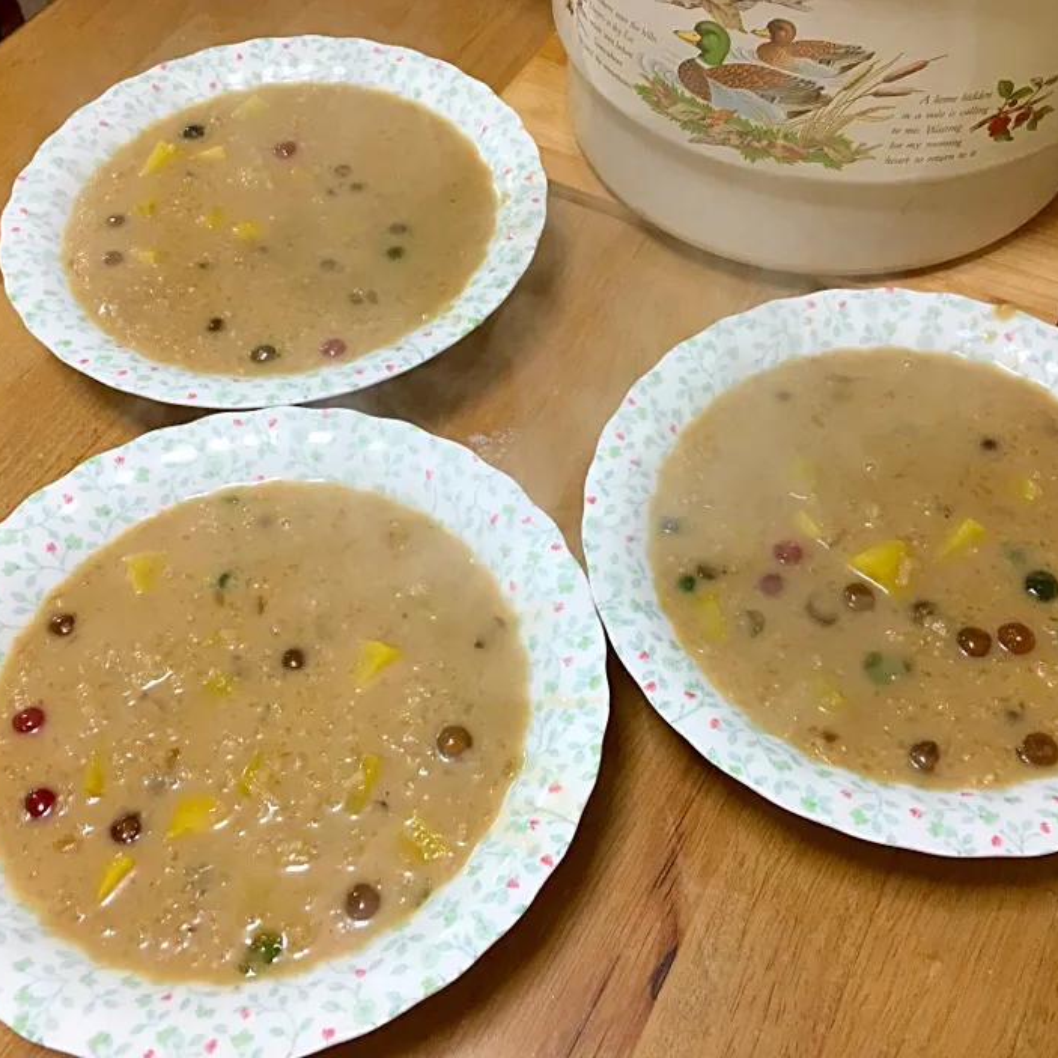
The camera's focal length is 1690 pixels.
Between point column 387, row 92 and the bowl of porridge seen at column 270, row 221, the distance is 9 centimeters.
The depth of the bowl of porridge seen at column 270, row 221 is 71 centimeters.
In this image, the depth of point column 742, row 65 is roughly 61 centimeters.
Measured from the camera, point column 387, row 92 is 76 centimeters away.
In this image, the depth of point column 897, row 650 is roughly 59 centimeters.
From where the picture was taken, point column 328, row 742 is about 57 centimeters away.
